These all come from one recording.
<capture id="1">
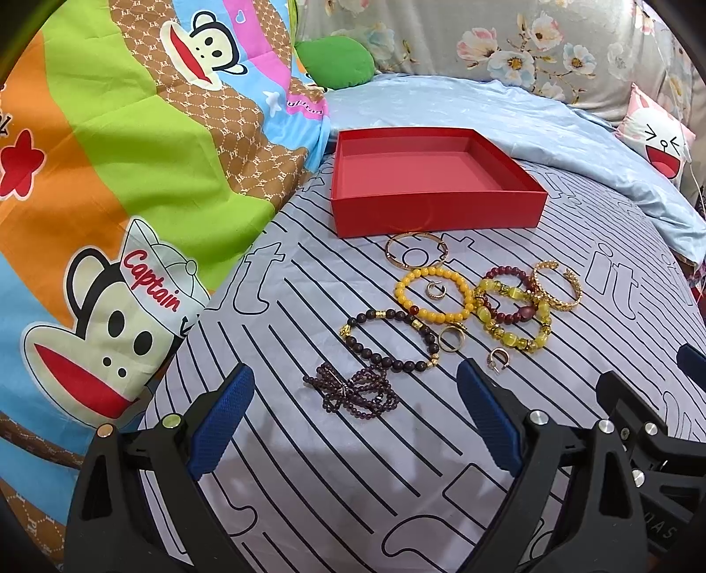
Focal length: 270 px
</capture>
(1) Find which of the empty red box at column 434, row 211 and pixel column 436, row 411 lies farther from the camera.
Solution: empty red box at column 434, row 211
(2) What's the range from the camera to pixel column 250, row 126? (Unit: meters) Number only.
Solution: 0.339
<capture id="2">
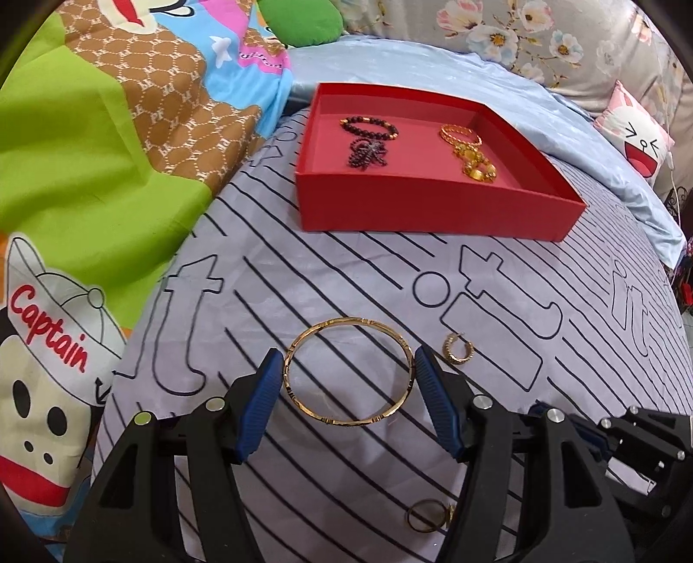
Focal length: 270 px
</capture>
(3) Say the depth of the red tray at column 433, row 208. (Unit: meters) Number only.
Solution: 0.166
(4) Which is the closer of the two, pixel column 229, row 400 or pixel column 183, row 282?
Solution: pixel column 229, row 400
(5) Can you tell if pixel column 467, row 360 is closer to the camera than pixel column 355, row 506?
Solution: no
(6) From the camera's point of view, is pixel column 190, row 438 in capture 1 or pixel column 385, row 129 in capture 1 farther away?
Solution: pixel column 385, row 129 in capture 1
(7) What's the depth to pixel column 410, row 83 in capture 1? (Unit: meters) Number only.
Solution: 0.810
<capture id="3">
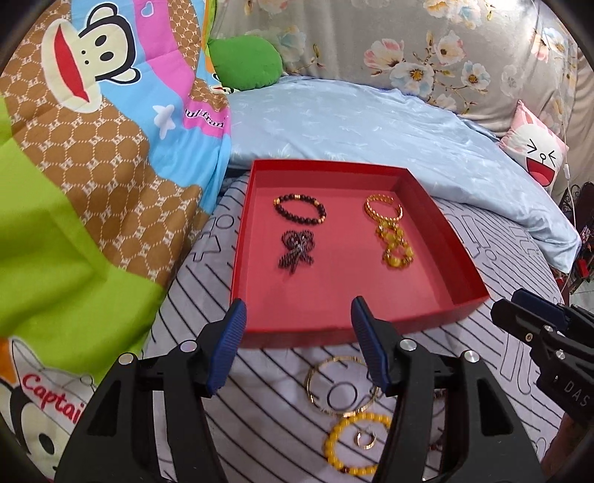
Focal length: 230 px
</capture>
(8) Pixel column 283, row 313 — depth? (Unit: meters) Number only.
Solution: 0.204
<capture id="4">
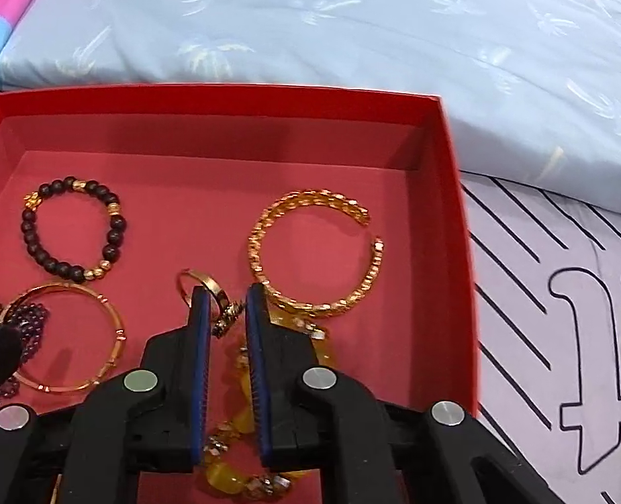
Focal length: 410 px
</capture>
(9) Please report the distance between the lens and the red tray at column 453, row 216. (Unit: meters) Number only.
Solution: 0.143
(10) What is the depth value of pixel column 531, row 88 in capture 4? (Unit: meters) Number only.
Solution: 0.190
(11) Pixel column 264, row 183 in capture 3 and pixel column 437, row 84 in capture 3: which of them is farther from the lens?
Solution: pixel column 437, row 84 in capture 3
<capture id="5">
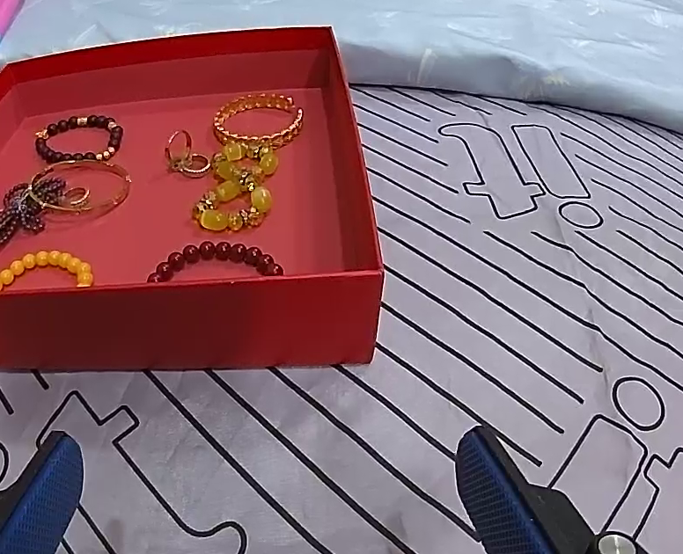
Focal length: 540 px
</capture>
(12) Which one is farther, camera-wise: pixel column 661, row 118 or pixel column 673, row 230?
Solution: pixel column 661, row 118
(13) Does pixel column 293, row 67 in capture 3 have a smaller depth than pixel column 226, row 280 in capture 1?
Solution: no
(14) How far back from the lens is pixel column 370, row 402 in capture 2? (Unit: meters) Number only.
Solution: 0.123
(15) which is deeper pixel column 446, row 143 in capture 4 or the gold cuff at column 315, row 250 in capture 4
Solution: gold cuff at column 315, row 250 in capture 4
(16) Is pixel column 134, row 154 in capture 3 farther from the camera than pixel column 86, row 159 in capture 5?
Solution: no
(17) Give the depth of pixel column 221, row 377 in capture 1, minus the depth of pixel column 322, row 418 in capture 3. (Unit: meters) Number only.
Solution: 0.050
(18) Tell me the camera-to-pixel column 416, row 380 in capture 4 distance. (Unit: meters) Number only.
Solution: 0.152
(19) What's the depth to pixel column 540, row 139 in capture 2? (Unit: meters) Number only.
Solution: 0.303
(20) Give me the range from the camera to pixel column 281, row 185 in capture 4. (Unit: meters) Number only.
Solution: 0.198
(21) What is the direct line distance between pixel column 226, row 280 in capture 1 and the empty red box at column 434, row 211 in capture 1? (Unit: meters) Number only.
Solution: 0.225
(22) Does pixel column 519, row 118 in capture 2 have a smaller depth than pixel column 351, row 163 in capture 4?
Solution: no
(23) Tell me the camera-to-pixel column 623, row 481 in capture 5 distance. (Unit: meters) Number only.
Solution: 0.176
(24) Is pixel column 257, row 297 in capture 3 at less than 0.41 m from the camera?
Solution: yes
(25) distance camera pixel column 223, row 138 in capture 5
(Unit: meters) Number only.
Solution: 0.319
